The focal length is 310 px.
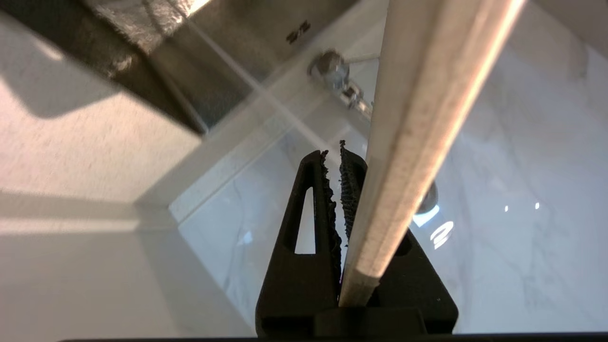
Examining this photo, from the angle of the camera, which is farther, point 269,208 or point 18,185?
point 269,208

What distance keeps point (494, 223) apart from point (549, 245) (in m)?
0.10

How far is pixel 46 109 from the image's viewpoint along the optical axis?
283 mm

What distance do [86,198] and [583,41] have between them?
2.851ft

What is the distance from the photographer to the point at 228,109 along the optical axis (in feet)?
1.79

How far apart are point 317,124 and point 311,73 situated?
9.6 cm

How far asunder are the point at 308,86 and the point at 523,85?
1.307 ft

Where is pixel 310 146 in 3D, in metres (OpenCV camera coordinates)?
(0.012, -0.051, 0.600)

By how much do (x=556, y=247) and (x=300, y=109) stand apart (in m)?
0.52

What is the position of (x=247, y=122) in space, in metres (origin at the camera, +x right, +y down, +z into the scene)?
(-0.107, -0.095, 0.578)

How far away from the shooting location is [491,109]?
55.7 cm

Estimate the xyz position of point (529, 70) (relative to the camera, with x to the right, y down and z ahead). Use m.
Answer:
(0.416, -0.190, 0.559)

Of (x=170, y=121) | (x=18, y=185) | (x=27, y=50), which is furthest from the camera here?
(x=170, y=121)

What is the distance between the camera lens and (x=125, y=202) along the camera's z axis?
0.49 metres

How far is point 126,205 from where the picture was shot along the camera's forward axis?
492 millimetres

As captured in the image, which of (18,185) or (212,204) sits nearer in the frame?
(18,185)

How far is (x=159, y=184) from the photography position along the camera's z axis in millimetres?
530

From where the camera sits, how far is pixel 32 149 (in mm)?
304

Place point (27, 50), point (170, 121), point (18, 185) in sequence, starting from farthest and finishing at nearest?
1. point (170, 121)
2. point (18, 185)
3. point (27, 50)

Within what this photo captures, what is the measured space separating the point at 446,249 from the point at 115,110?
544 mm

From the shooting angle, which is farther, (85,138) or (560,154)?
(560,154)

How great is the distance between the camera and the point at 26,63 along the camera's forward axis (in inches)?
9.56

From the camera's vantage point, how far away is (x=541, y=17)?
571mm
